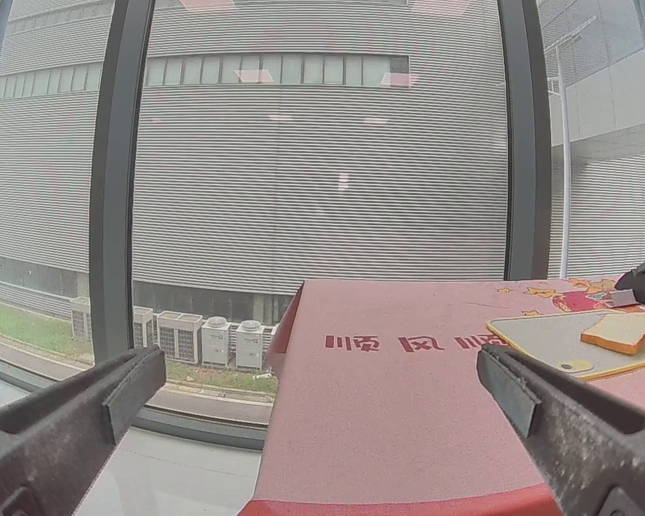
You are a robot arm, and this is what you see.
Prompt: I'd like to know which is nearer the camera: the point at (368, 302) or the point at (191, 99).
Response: The point at (368, 302) is in front.

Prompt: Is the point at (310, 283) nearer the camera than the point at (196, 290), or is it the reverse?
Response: That's the point at (310, 283).

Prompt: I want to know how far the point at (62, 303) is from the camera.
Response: It's roughly 1223 mm from the lens.

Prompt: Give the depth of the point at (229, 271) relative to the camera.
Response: Its depth is about 1211 mm.

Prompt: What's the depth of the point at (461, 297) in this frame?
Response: The camera is 634 mm from the point at (461, 297).

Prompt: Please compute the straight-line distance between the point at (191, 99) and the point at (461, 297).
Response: Around 1086 mm, point to point.

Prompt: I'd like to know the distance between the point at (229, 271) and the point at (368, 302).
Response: Around 731 mm.

